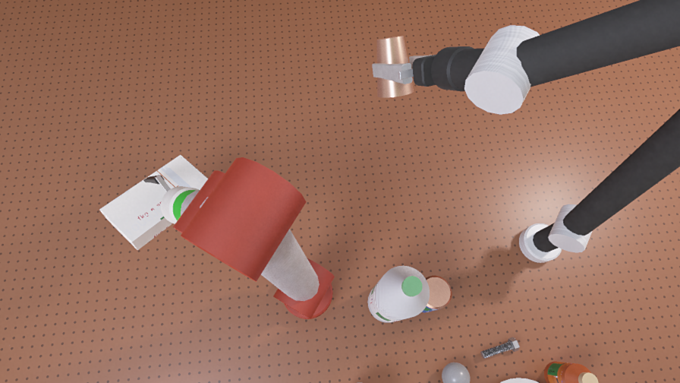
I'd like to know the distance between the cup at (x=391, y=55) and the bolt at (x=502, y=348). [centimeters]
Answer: 65.1 cm
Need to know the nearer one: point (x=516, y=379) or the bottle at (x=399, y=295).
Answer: The bottle at (x=399, y=295)
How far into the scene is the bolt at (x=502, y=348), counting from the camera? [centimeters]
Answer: 86.1 cm
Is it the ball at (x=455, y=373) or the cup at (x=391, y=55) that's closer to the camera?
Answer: The cup
